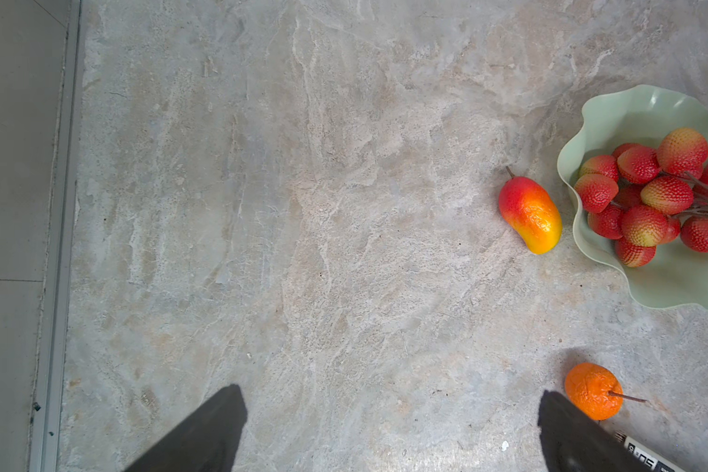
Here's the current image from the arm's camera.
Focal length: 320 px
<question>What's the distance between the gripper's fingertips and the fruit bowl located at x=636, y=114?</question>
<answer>Estimated at 42.6 centimeters.</answer>
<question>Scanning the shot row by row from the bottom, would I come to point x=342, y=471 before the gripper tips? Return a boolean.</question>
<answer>True.</answer>
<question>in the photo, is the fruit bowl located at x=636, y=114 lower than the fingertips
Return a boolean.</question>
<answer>False.</answer>
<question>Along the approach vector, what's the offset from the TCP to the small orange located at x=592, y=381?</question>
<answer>Roughly 14.8 centimeters.</answer>
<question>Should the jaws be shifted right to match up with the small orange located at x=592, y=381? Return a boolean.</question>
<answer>true</answer>
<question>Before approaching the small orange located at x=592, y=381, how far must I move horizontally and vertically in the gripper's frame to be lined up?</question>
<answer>Go 19.6 centimeters right and 20.2 centimeters down.</answer>
